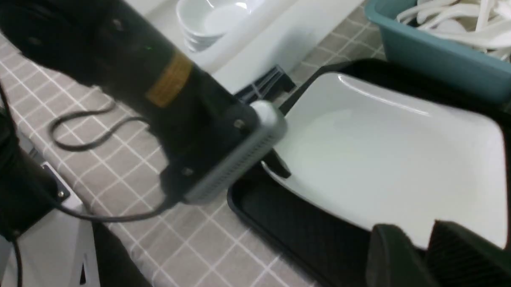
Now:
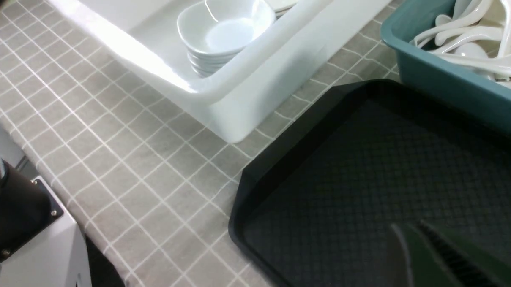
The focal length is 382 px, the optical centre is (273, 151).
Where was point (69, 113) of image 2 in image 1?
[74, 103]
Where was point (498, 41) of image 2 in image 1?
[475, 17]
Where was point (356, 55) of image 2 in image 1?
[344, 39]
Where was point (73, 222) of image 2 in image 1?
[79, 202]
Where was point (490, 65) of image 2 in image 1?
[468, 38]
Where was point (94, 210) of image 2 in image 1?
[100, 189]
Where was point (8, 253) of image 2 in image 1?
[18, 233]
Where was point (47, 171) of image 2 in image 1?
[53, 156]
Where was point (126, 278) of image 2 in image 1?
[131, 249]
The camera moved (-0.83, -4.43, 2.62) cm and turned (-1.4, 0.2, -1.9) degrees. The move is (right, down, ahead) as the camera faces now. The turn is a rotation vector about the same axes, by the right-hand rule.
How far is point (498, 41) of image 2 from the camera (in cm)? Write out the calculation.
In image 1: (475, 17)
Lens distortion: small
Corrected for the turn = (475, 17) rotated by (1.4, -0.2, 1.9) degrees = (480, 14)
Parallax in y = 14 - 41 = -27 px
Pixels from centre = 14 - 151 = -137 px
Depth = (focal length * move down - pixels from centre * move ahead) / parallax = (382 * (-4.43) - (-137) * 2.62) / (-27) = (-1692.26 - (-358.94)) / (-27) = -1333.32 / (-27) = 49.4 cm
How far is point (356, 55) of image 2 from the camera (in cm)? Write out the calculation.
In image 1: (344, 39)
Lens distortion: small
Corrected for the turn = (344, 39) rotated by (1.4, -0.2, 1.9) degrees = (347, 31)
Parallax in y = 31 - 55 = -24 px
Pixels from centre = 31 - 151 = -120 px
Depth = (focal length * move down - pixels from centre * move ahead) / parallax = (382 * (-4.43) - (-120) * 2.62) / (-24) = (-1692.26 - (-314.4)) / (-24) = -1377.86 / (-24) = 57.4 cm
